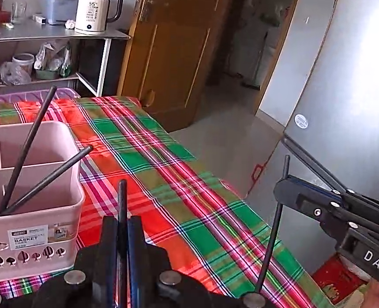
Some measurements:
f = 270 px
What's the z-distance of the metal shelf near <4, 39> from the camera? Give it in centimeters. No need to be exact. About 81 centimeters.
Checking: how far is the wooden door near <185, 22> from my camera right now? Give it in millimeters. About 1484 millimeters.
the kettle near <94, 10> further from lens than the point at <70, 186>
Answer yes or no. Yes.
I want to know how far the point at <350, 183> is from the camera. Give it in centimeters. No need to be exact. About 88 centimeters.
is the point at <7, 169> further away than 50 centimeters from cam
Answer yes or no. No.
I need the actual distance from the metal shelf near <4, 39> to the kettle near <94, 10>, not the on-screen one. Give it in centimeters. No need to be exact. About 42 centimeters.
